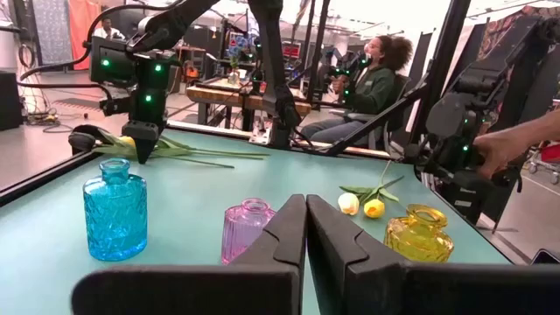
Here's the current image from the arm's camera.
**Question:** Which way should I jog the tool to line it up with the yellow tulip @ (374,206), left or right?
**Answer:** right

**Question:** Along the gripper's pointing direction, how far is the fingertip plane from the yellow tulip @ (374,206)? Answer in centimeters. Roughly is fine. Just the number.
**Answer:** 34

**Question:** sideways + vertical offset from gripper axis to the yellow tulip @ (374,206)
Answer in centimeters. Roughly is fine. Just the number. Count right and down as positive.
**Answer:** (15, 19)

